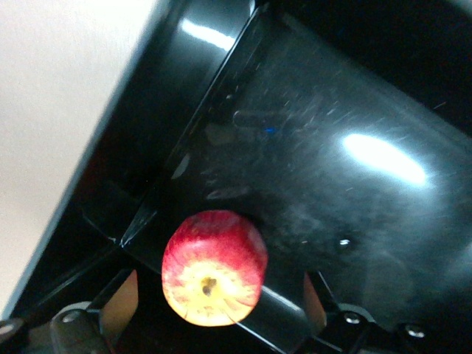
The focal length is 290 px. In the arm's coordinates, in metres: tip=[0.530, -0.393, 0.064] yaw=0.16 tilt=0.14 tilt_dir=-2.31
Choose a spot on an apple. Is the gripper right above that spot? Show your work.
Apple: at (214, 266)
Where the gripper would land: (222, 280)
Gap right in the image ~ -0.005 m
Gap up in the image ~ 0.009 m
Image right, in the arm's axes = (cos(yaw), sin(yaw)) = (cos(0.16), sin(0.16)) = (0.987, 0.159)
Image up, in the arm's axes = (-sin(yaw), cos(yaw)) = (-0.159, 0.987)
Move = gap right * image right + gap up * image up = -0.005 * (0.987, 0.159) + 0.009 * (-0.159, 0.987) = (-0.006, 0.008) m
Target = tip + move = (0.530, -0.393) + (-0.006, 0.008) = (0.524, -0.385) m
Length of the move = sqrt((-0.006)**2 + 0.008**2) = 0.010 m
Lined up (within 0.02 m)? 0.010 < 0.02, so yes
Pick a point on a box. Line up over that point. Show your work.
Box: at (332, 147)
Where the gripper would land: (222, 280)
Gap right in the image ~ 0.073 m
Gap up in the image ~ 0.075 m
Image right, in the arm's axes = (cos(yaw), sin(yaw)) = (cos(0.16), sin(0.16)) = (0.987, 0.159)
Image up, in the arm's axes = (-sin(yaw), cos(yaw)) = (-0.159, 0.987)
Move = gap right * image right + gap up * image up = 0.073 * (0.987, 0.159) + 0.075 * (-0.159, 0.987) = (0.060, 0.086) m
Target = tip + move = (0.530, -0.393) + (0.060, 0.086) = (0.590, -0.307) m
Length of the move = sqrt(0.060**2 + 0.086**2) = 0.105 m
Lined up to begin with (within 0.02 m)? 0.105 >= 0.02, so no
